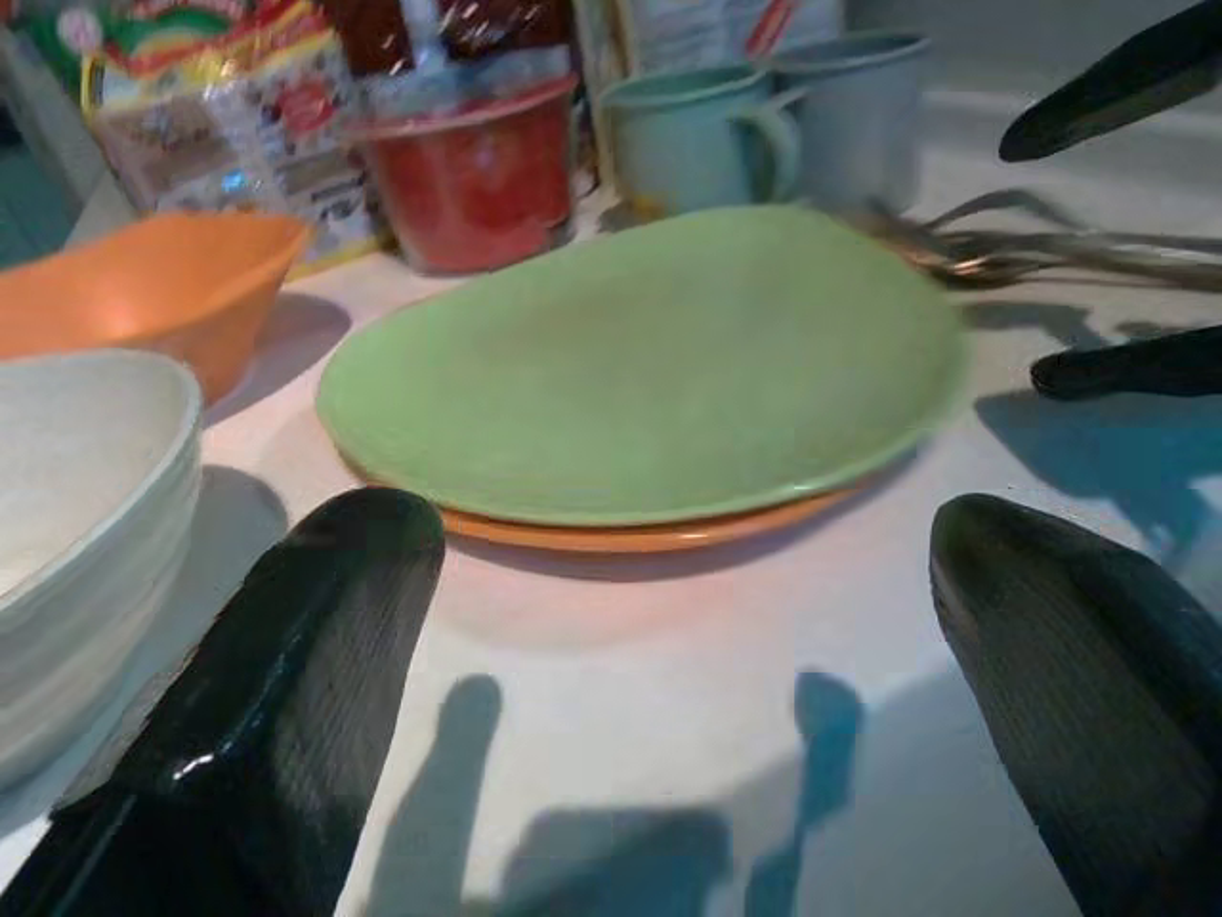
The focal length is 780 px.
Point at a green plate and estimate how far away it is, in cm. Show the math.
Pixel: (745, 358)
Edges: (345, 455), (947, 305)
Apparent size = √((947 - 345)² + (455 - 305)²) = 620 px
True size ≈ 20.3 cm
Depth = focal length × true size / apparent size = 780 × 20.3 / 620 = 25.5 cm
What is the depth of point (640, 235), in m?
0.375
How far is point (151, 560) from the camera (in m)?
0.170
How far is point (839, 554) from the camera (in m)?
0.198
